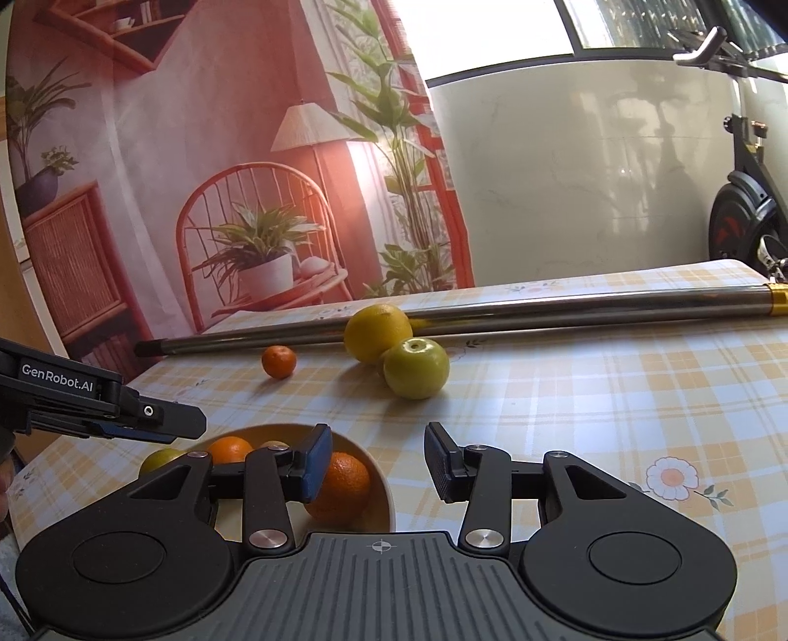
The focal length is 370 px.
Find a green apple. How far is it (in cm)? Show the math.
Position in the image: (417, 364)
Edge pixels: (383, 368), (449, 368)
Apparent size = 449 - 383 = 66 px
True size ≈ 4.8 cm
Depth = focal length * true size / apparent size = 370 * 4.8 / 66 = 26.9 cm
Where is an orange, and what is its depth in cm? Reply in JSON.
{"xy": [343, 495], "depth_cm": 16.6}
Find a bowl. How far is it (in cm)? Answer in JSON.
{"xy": [378, 519], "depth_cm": 15.3}
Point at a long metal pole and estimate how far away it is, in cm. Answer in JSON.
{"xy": [584, 310], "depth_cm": 28.0}
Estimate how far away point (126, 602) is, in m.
0.034
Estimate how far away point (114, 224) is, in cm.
61.6
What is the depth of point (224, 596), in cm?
4.2
